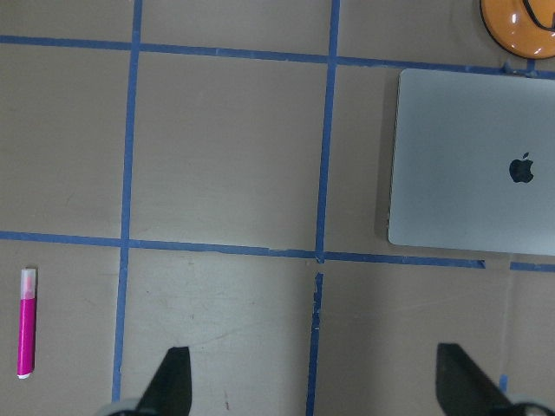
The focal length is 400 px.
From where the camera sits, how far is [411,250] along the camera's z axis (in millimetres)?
498

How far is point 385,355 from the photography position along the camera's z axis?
50.2cm

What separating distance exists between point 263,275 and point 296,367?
122 mm

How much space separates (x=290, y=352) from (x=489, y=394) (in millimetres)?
411

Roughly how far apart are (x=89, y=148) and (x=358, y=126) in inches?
12.95

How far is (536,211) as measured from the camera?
0.49 m

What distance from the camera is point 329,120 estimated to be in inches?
19.36

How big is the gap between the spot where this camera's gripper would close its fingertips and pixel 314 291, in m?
0.34

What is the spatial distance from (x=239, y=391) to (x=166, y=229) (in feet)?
0.73

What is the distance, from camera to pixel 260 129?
0.49m

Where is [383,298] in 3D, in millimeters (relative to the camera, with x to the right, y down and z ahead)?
(129, 111, 499)

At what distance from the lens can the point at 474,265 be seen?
50.0 cm

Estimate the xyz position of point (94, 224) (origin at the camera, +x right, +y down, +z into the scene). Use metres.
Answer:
(-0.227, 0.018, 0.492)

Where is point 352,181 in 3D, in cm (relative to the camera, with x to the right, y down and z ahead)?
(8.9, -3.5, 49.5)

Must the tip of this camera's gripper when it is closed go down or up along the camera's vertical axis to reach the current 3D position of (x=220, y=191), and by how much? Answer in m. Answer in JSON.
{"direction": "up", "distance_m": 0.080}

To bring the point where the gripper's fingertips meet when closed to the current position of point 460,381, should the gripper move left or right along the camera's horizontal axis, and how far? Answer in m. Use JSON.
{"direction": "right", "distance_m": 0.044}

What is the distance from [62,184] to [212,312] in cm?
24.2

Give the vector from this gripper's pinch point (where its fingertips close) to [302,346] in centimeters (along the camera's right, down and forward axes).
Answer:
(1.5, 11.2, 33.9)

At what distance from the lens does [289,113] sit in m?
0.49

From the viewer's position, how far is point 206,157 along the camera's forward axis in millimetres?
492

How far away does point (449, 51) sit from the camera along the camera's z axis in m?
0.49

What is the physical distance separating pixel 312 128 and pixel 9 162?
1.222ft
